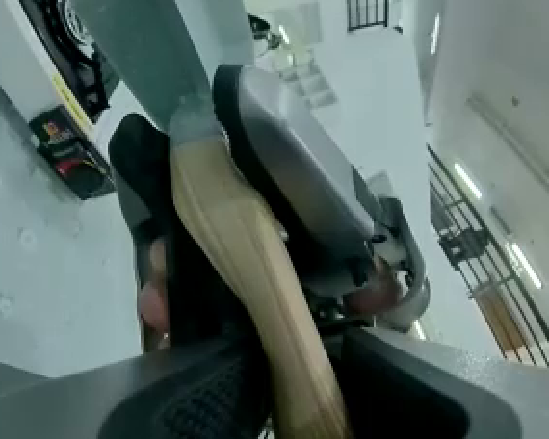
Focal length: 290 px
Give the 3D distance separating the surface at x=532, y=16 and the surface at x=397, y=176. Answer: They're about 3.44 metres apart.
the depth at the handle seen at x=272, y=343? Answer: Roughly 0.10 metres.
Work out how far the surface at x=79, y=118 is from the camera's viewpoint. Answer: 0.31 metres from the camera.
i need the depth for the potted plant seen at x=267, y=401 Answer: No potted plant in view, so I can't say.
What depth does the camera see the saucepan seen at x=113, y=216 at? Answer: I can't spot any saucepan.
